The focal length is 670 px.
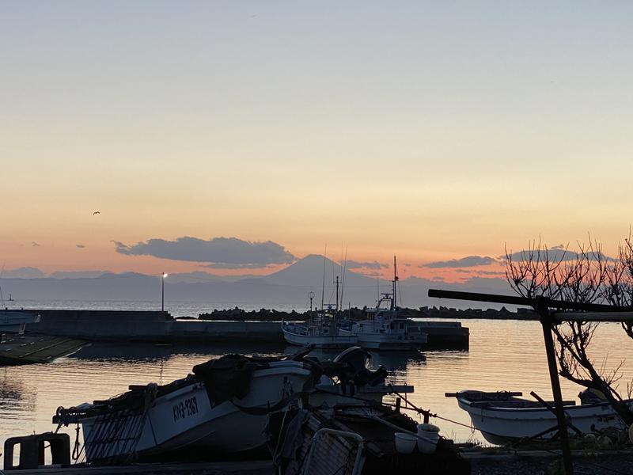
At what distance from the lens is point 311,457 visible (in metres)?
10.1

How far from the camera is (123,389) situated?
143 ft

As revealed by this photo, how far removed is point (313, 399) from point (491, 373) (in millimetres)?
45230

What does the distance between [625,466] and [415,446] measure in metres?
6.73

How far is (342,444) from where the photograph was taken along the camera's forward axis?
940 cm

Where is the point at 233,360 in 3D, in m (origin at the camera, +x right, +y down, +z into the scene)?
(-2.02, 2.97, 16.09)

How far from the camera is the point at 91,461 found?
1722 centimetres

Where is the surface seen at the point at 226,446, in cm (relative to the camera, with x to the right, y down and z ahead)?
(-224, 519, 1658)

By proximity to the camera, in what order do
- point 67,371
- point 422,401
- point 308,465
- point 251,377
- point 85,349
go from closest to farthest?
1. point 308,465
2. point 251,377
3. point 422,401
4. point 67,371
5. point 85,349

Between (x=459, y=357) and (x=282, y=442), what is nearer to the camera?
(x=282, y=442)

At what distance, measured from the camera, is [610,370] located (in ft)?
209

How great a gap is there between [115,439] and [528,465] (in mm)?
10205

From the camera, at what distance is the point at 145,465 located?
13.4 metres

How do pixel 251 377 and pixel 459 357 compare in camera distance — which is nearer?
pixel 251 377

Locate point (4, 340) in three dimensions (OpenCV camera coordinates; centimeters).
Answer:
(-3246, 1074, 6925)

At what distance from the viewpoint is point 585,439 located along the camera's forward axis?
56.3ft

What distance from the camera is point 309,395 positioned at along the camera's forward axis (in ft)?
52.9

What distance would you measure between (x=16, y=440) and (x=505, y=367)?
55.3 metres

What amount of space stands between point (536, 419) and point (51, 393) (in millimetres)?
29134

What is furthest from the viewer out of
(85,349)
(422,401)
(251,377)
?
(85,349)

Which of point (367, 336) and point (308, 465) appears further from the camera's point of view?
point (367, 336)

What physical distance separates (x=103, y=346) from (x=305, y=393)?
228ft

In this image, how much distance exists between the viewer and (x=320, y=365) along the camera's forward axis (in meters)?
16.5
